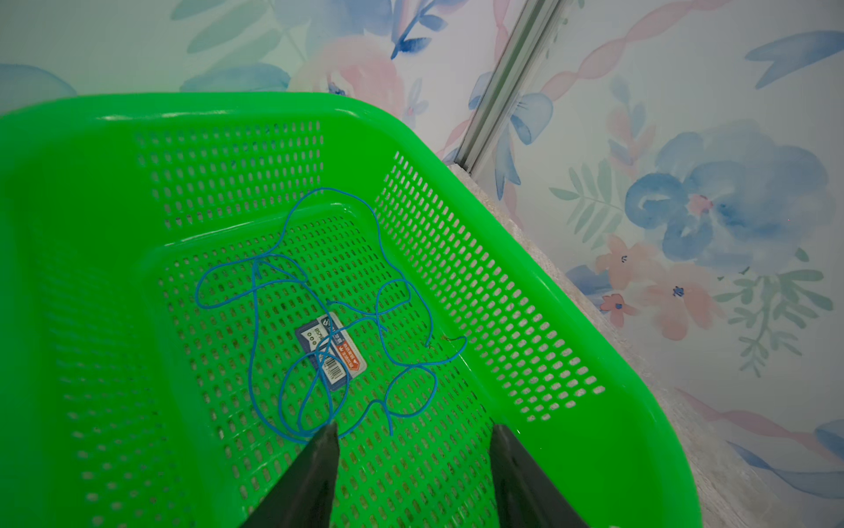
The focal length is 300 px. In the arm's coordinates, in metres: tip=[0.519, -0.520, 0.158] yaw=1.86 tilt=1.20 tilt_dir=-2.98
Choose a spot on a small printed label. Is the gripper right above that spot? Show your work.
Small printed label: pixel (312, 332)
Spot straight below the gripper: (350, 489)
Error right in the image ≈ -0.046 m
Error up in the image ≈ 0.095 m
Image right, in the arm's axes = (cos(yaw), sin(yaw)) = (cos(1.86), sin(1.86)) = (-0.285, 0.958)
Image up, in the arm's axes = (-sin(yaw), cos(yaw)) = (-0.958, -0.285)
Move = error right × image right + error up × image up = -0.046 × (-0.285, 0.958) + 0.095 × (-0.958, -0.285) = (-0.078, -0.071) m
New position = tip + move = (0.519, -0.520) + (-0.078, -0.071) = (0.441, -0.591) m
Distance to move = √((-0.078)² + (-0.071)²) = 0.105 m
Lined up (within 0.02 m)? 0.105 ≥ 0.02, so no
